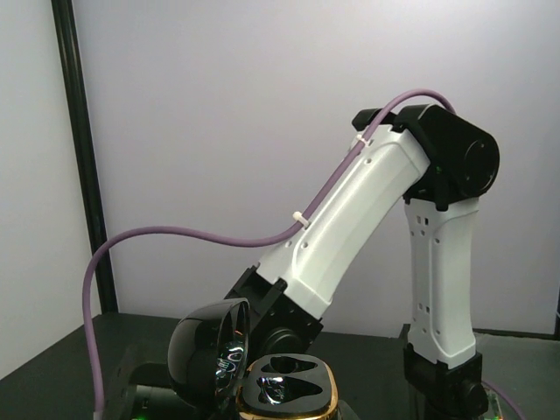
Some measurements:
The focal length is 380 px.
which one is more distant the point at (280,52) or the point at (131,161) The point at (131,161) is further.
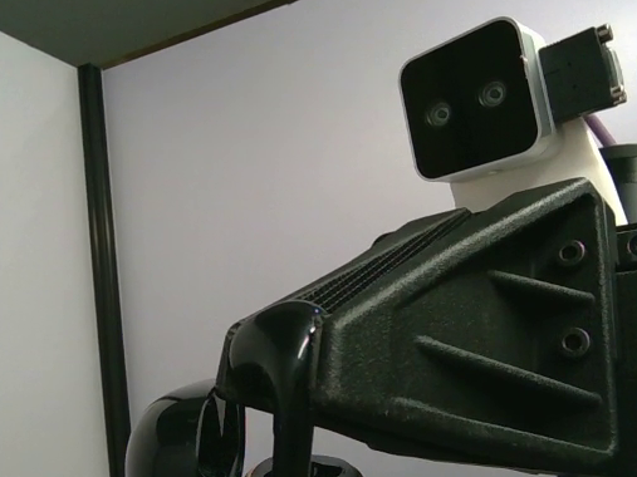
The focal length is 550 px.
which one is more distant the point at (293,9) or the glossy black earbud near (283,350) The point at (293,9) is further.
